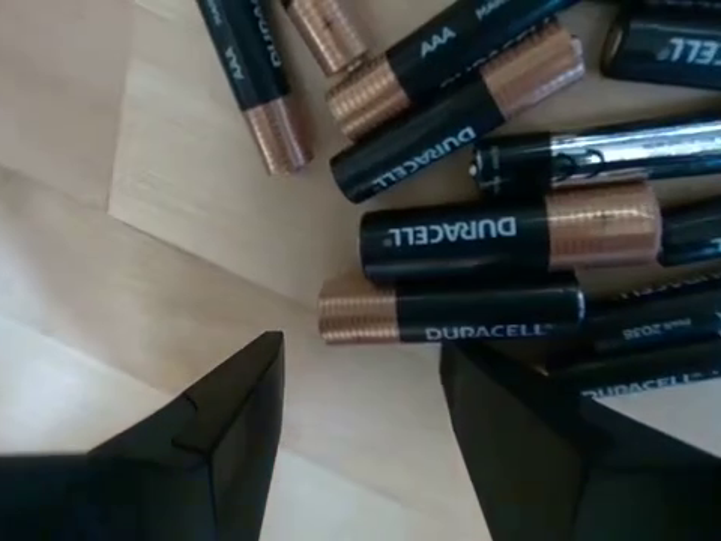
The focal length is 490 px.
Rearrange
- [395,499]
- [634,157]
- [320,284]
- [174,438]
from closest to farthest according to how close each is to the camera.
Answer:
[174,438], [634,157], [320,284], [395,499]

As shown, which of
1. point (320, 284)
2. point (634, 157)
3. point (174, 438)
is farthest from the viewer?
point (320, 284)

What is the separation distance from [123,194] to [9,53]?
1.44 inches

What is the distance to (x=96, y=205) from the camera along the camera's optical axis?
0.107 m

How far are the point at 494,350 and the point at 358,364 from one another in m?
0.033

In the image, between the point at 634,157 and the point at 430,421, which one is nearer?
the point at 634,157

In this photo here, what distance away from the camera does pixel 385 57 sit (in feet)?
0.259

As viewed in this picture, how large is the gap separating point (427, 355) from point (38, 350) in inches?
4.39

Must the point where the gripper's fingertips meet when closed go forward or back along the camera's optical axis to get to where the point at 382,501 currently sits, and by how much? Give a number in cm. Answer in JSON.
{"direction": "forward", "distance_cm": 2.1}

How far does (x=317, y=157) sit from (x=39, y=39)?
6.2cm

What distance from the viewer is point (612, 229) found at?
8.0 cm

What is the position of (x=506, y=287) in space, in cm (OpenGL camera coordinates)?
(2.6, -0.3, -8.9)

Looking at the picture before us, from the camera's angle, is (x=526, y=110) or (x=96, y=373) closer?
(x=526, y=110)

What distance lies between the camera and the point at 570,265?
0.085 m

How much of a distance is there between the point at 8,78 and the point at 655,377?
0.472 feet

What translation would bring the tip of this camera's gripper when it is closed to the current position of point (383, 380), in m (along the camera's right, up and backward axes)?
(0.003, -0.008, -0.003)

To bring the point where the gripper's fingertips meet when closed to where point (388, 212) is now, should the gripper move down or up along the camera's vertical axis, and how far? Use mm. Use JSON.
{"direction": "up", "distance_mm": 28}

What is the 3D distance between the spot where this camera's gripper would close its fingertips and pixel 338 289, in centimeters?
2.0

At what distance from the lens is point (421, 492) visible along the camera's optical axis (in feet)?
0.413

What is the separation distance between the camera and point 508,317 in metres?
0.089

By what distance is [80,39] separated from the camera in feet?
0.297

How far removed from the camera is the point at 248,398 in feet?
0.224

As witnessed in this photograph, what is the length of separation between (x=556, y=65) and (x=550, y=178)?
17 mm

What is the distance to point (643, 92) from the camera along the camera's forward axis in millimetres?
79

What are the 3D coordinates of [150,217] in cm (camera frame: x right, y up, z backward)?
(-4.7, 1.2, -10.6)

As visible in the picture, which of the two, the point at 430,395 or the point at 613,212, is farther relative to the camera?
the point at 430,395

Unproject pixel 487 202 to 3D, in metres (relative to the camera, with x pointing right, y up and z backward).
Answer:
(0.022, 0.012, -0.086)
